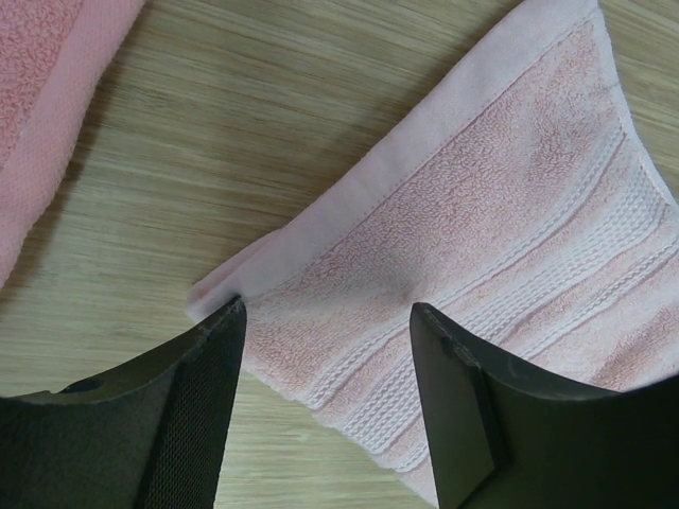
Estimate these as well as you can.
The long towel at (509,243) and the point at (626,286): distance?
7.1 cm
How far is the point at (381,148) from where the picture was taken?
15.0 cm
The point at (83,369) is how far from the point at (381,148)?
14.0 cm
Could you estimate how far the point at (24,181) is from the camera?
11.7 cm
